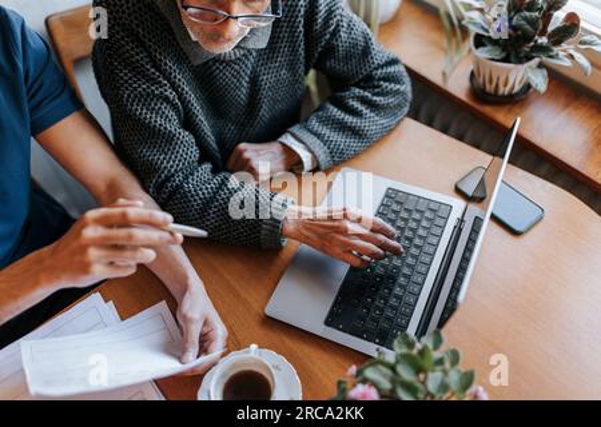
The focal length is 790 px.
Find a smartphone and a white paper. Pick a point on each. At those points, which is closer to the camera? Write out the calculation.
Smartphone: at (505, 204), depth ~ 125.5 cm
White paper: at (107, 356), depth ~ 107.2 cm
Comparison: 107.2 < 125.5
Answer: white paper
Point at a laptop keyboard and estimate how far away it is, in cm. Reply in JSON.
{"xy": [393, 275], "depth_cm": 119.5}
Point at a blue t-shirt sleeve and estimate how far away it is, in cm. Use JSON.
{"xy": [43, 82], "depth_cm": 126.1}
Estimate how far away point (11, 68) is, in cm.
121.0
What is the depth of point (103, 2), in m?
1.21
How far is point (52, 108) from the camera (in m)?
1.28
